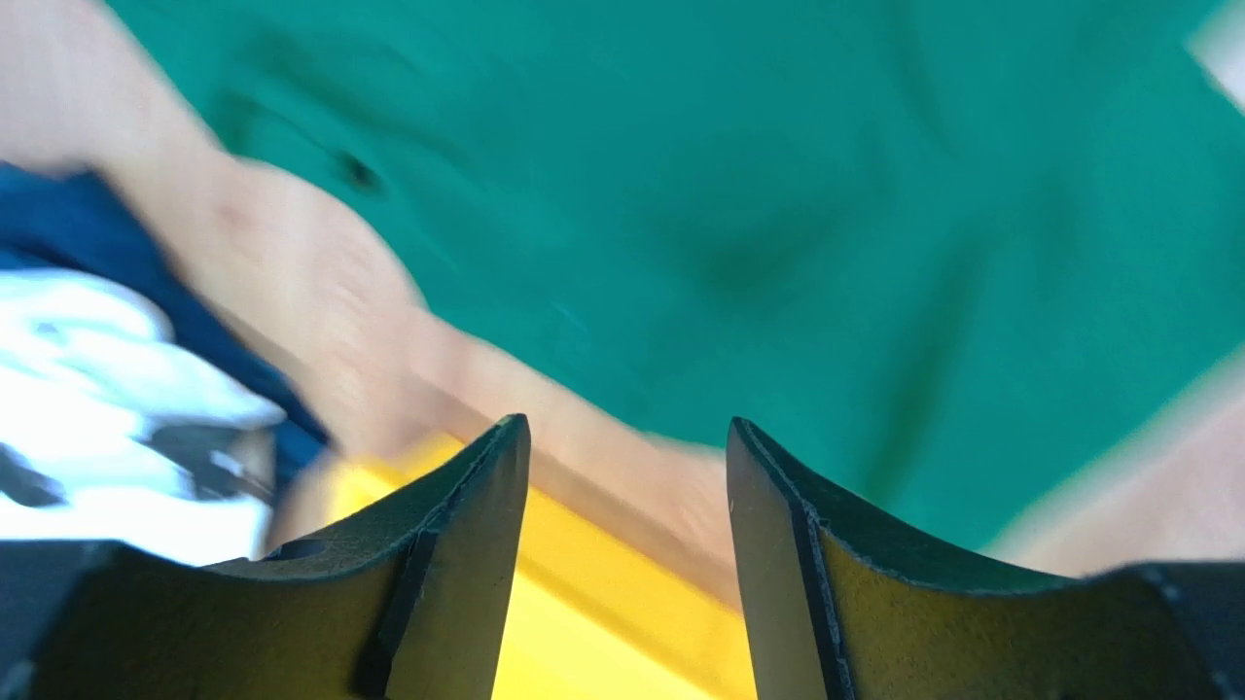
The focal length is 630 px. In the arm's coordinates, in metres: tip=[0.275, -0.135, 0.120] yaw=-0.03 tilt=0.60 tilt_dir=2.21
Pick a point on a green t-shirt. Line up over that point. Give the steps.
Green t-shirt: at (849, 220)
Going straight down, the gripper lands at: (741, 300)
Error right in the image ≈ 0.035 m
Error up in the image ≈ 0.034 m
Image right, in the arm's axes = (cos(yaw), sin(yaw)) = (cos(-0.03), sin(-0.03)) = (1.000, -0.030)
Image up, in the arm's axes = (-sin(yaw), cos(yaw)) = (0.030, 1.000)
Move = error right × image right + error up × image up = 0.035 × (1.000, -0.030) + 0.034 × (0.030, 1.000) = (0.036, 0.033) m
Goal = tip + move = (0.275, -0.135) + (0.036, 0.033) = (0.311, -0.102) m
Distance to move = √(0.036² + 0.033²) = 0.049 m
Lined up already (within 0.02 m)? 0.049 ≥ 0.02, so no
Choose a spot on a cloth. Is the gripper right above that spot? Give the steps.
Cloth: at (71, 229)
Going straight down, the gripper lands at: (741, 300)
Error right in the image ≈ -0.368 m
Error up in the image ≈ 0.000 m
Image right, in the arm's axes = (cos(yaw), sin(yaw)) = (cos(-0.03), sin(-0.03)) = (1.000, -0.030)
Image up, in the arm's axes = (-sin(yaw), cos(yaw)) = (0.030, 1.000)
Move = error right × image right + error up × image up = -0.368 × (1.000, -0.030) + 0.000 × (0.030, 1.000) = (-0.368, 0.011) m
Goal = tip + move = (0.275, -0.135) + (-0.368, 0.011) = (-0.093, -0.124) m
Distance to move = √((-0.368)² + 0.011²) = 0.368 m
Lined up (within 0.02 m)? 0.368 ≥ 0.02, so no
